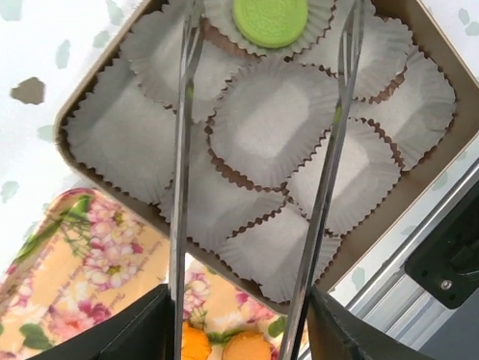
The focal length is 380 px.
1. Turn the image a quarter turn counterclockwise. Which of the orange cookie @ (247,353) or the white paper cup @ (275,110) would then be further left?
The white paper cup
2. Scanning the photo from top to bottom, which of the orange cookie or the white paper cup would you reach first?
The white paper cup
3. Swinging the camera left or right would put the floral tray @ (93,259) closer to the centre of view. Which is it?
Left
